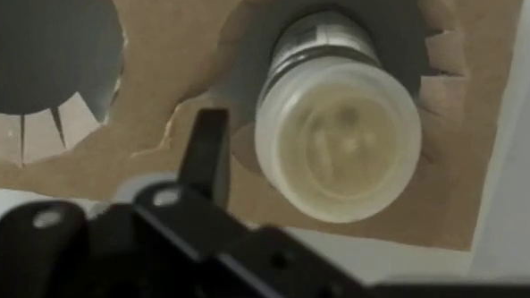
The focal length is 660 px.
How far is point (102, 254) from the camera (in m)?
0.110
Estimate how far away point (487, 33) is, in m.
0.206
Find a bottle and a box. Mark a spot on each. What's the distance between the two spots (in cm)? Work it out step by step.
Bottle: at (336, 121), depth ≈ 17.8 cm
Box: at (166, 18), depth ≈ 20.9 cm
Offset across the image ≈ 6.0 cm
Depth offset = 20.9 - 17.8 = 3.1 cm
Straight-line distance = √(offset across the image² + depth offset²) = √(6.0² + 3.1²) = 6.8 cm
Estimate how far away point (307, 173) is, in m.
0.177
